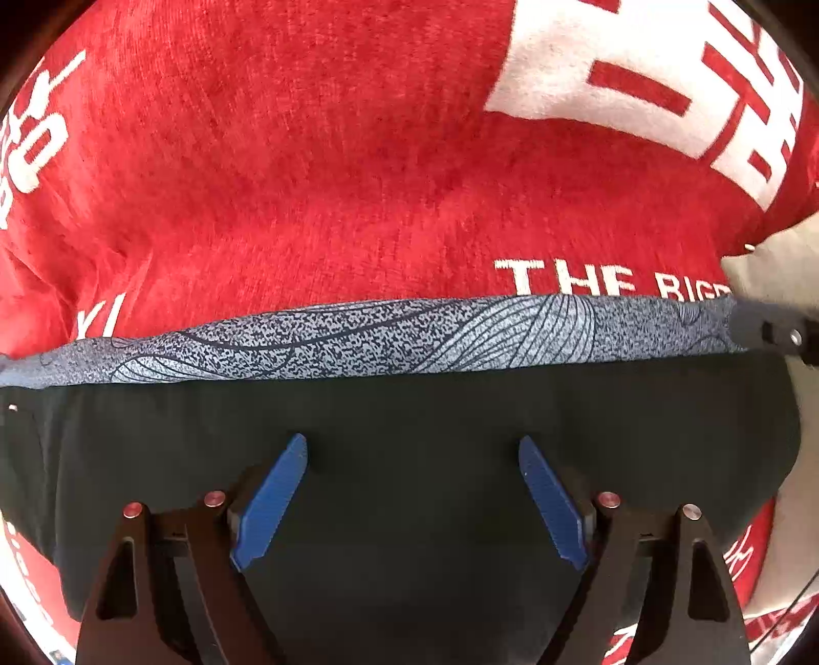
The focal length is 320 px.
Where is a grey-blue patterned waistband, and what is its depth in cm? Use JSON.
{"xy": [518, 331], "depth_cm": 12.5}
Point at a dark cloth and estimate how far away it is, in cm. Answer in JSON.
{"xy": [410, 548], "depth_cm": 10.8}
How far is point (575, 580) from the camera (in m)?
0.098
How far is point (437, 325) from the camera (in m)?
0.124
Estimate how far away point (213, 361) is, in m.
0.122
